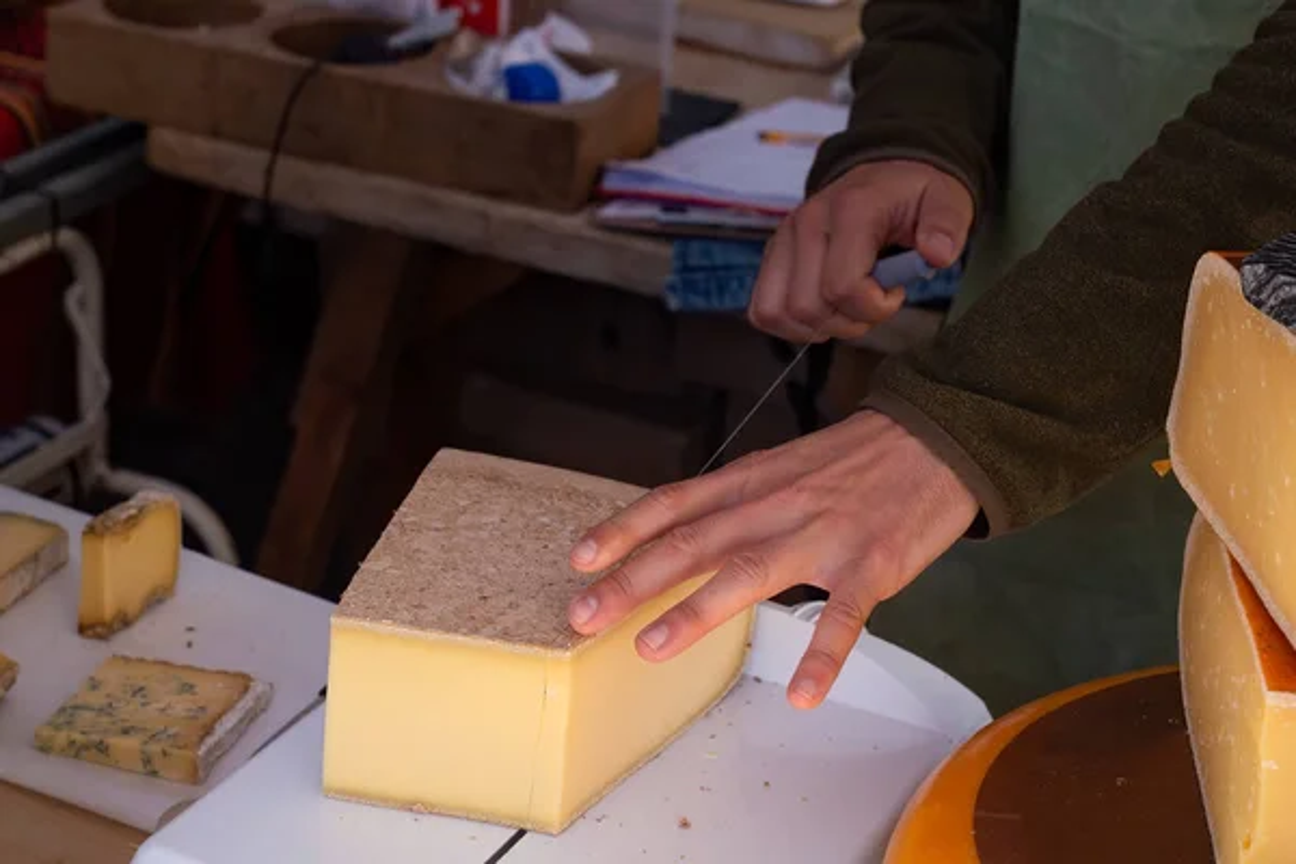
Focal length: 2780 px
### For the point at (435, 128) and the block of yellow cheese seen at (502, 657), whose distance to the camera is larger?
point at (435, 128)

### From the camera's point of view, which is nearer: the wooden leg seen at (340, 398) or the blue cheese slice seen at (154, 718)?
blue cheese slice

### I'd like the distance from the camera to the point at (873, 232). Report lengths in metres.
1.66

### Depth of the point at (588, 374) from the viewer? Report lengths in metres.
2.99

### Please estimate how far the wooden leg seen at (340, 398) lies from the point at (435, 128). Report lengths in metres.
0.36

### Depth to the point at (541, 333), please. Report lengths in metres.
3.05

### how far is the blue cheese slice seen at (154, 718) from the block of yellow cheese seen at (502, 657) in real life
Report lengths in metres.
0.32

